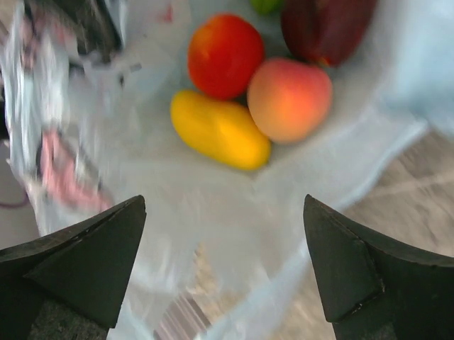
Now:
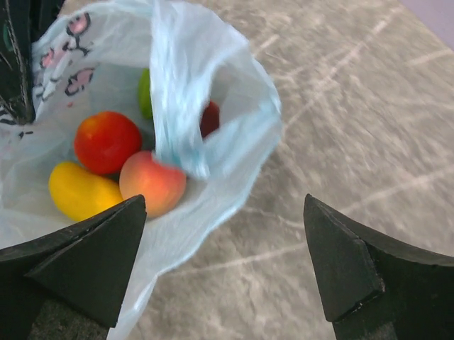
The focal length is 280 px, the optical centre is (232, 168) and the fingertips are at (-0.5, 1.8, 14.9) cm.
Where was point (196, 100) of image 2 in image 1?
out of view
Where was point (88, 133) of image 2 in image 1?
[203, 50]
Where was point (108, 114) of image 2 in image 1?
[222, 19]
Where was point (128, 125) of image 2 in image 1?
[247, 29]
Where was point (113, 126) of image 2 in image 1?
[231, 34]
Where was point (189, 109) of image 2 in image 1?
out of view
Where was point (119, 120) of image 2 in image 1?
[237, 25]
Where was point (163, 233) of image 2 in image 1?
[319, 162]
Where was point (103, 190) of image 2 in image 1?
[230, 118]
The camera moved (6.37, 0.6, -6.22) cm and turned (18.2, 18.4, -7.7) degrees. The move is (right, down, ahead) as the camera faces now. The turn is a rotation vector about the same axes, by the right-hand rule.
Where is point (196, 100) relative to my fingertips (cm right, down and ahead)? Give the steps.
In image 1: out of view, so can't triangulate
Estimated depth ≈ 13.1 cm
Right of the camera = (x − centre x) × depth / focal length = (196 − 232) × 13.1 / 280 = -1.7 cm
Down from the camera = (y − centre y) × depth / focal length = (100 − 168) × 13.1 / 280 = -3.2 cm
Offset = (right, down, depth) − fingertips = (-1.7, -3.2, 13.1) − (-0.5, 1.8, 14.9) = (-1.2, -5.0, -1.8) cm
Between the fingers? no
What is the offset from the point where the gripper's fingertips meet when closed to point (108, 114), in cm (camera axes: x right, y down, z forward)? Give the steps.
In image 1: (222, 19)
Lens distortion: small
With the camera's turn undone = (222, 19) rotated by (-18.2, -18.4, 7.7) degrees = (147, 109)
Parallax in x = 147 − 108 = 39 px
Pixels from centre = 147 − 232 = -85 px
Depth = (focal length × move right − pixels from centre × move ahead) / parallax = (280 × 6.37 − (-85) × (-6.22)) / 39 = (1783.6 − 528.7) / 39 = 1254.9 / 39 = 32.2 cm
Right of the camera ≈ -14.4 cm
Down from the camera ≈ -6.3 cm
Offset = (right, down, depth) − fingertips = (-14.4, -6.3, 32.2) − (-0.5, 1.8, 14.9) = (-13.9, -8.1, 17.3) cm
Between the fingers? no
